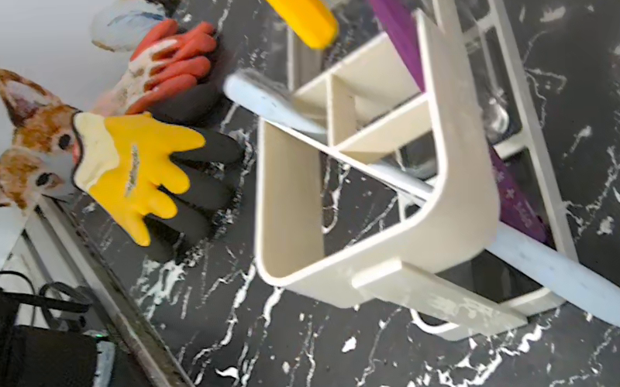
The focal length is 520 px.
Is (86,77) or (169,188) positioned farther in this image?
(86,77)

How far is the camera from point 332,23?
0.179 metres

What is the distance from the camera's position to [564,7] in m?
0.260

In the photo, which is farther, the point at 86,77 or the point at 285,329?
the point at 86,77

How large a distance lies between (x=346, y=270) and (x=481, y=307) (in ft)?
0.227

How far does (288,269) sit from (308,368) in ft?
0.453

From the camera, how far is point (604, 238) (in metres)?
0.208

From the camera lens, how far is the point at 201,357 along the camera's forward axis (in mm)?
389

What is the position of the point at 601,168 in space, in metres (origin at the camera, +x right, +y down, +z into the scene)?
(0.134, -0.011, 0.218)

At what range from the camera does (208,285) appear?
0.412 meters

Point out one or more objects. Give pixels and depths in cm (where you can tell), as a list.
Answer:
- toothbrush holder (384,190)
- yellow glove (142,175): 48.0 cm

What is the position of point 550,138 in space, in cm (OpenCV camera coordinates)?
(12.1, -2.6, 24.2)

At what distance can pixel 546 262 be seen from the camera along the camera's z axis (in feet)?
0.598

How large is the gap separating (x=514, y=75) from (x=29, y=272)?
0.570m

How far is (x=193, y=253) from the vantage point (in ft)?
1.444

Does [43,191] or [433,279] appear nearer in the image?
[433,279]

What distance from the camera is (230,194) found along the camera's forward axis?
0.423 metres

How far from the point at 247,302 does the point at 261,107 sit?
0.650 feet
